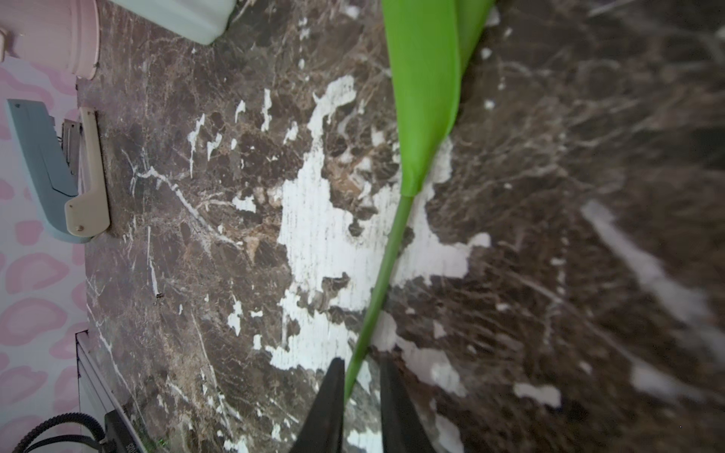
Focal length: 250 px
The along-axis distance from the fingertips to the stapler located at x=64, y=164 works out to 0.22 metres.
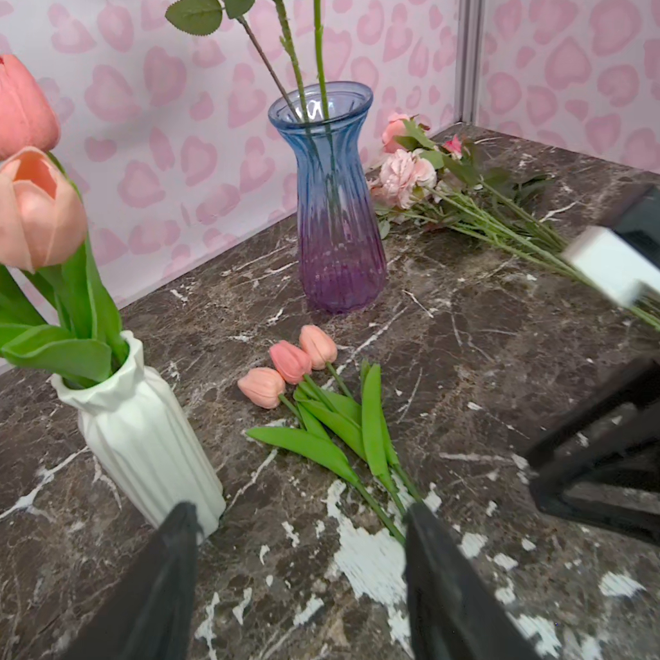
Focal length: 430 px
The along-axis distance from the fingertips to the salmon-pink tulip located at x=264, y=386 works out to 0.27 metres.
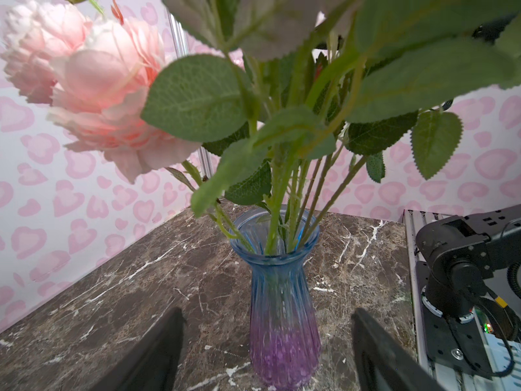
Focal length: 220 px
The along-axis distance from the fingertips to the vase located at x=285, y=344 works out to 0.10 metres.
